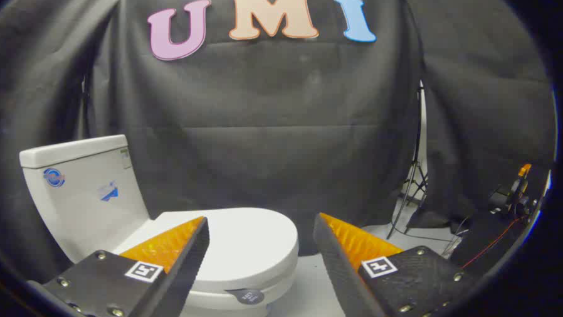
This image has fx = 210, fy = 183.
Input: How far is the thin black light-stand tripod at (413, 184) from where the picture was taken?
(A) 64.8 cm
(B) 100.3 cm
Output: (B) 100.3 cm
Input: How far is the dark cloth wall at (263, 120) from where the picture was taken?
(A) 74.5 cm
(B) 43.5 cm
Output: (A) 74.5 cm
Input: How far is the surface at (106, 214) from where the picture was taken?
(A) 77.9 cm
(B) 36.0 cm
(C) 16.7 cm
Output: (B) 36.0 cm
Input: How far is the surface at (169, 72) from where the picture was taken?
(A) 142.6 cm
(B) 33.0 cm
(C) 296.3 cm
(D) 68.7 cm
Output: (D) 68.7 cm
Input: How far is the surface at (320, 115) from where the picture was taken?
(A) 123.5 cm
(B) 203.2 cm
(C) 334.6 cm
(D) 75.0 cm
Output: (D) 75.0 cm
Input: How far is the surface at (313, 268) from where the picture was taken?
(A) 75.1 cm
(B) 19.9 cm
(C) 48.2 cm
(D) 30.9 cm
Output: (A) 75.1 cm
